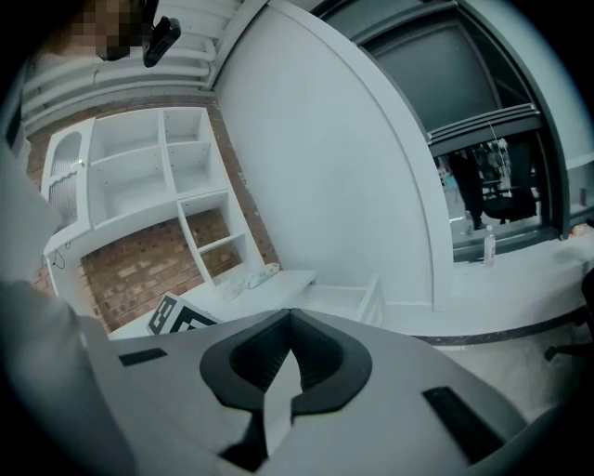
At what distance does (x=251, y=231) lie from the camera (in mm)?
1055

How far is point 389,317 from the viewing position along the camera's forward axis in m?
0.62

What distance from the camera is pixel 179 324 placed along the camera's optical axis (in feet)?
0.42

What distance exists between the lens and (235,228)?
0.78 m

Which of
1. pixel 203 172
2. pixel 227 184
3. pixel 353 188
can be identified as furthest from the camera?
pixel 203 172

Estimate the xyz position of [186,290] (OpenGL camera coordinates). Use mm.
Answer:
(-662, -310, -686)

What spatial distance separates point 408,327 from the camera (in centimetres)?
52.5

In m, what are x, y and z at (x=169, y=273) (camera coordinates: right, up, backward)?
(-0.739, -0.204, -0.638)

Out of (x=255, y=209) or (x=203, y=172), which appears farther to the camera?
(x=255, y=209)

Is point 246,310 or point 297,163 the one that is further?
point 297,163

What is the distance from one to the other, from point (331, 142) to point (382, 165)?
0.840 ft

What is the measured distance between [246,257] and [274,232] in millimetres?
333

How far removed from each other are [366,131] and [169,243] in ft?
3.79

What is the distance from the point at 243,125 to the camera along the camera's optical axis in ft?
2.81

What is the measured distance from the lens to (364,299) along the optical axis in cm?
29.1

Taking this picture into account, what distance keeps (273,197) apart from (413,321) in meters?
1.11

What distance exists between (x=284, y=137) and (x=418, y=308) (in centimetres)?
118.0

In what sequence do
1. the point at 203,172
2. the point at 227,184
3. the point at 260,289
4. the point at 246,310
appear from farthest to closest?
the point at 203,172 → the point at 227,184 → the point at 260,289 → the point at 246,310

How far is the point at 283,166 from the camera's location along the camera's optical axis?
0.79m

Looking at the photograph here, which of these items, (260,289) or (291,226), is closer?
(260,289)

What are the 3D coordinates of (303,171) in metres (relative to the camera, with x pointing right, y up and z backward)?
(0.033, 0.367, -0.727)

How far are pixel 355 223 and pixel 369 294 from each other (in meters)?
0.42

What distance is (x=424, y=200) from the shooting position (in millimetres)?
422
